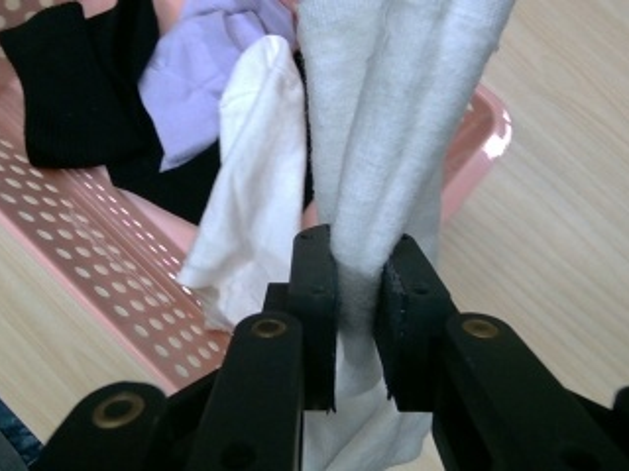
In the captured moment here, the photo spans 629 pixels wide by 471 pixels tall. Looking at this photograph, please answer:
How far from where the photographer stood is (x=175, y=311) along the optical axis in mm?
271

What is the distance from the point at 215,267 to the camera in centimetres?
25.9

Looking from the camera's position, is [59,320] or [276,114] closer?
[276,114]

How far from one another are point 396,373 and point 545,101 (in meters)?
0.26

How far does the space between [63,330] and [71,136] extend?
136 millimetres

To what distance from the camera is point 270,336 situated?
0.228 ft

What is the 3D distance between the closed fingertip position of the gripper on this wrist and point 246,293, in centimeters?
16.6

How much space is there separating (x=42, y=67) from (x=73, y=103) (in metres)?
0.03

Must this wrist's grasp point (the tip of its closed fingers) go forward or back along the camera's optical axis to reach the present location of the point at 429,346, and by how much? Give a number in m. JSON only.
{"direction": "back", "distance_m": 0.034}

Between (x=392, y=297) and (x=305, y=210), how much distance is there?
0.20m

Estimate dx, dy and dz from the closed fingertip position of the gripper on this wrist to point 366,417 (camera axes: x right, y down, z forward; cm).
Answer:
(0.5, 4.2, 0.0)

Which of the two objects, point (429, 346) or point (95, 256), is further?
point (95, 256)

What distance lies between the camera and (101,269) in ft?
0.81

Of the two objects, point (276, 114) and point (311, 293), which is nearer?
point (311, 293)

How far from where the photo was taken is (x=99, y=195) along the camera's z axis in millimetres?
296

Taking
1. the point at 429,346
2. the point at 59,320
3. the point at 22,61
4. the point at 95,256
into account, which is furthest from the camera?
the point at 59,320

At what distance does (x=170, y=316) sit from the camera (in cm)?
25.8

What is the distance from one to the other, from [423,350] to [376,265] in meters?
0.02

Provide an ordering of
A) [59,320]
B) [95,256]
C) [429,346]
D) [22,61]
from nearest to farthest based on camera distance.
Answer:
[429,346] → [95,256] → [22,61] → [59,320]

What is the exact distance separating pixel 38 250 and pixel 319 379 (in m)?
0.20

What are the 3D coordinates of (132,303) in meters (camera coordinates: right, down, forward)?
(-0.103, 0.038, 0.241)

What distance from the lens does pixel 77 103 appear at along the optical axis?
272 millimetres

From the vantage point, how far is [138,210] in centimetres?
29.5

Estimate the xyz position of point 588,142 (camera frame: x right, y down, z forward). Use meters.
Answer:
(0.177, -0.060, 0.274)

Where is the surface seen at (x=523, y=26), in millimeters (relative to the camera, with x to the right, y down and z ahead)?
(137, -137, 278)

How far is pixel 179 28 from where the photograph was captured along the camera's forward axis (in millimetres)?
278

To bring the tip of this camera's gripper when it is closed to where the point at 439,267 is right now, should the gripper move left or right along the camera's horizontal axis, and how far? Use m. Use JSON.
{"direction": "right", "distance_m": 0.074}
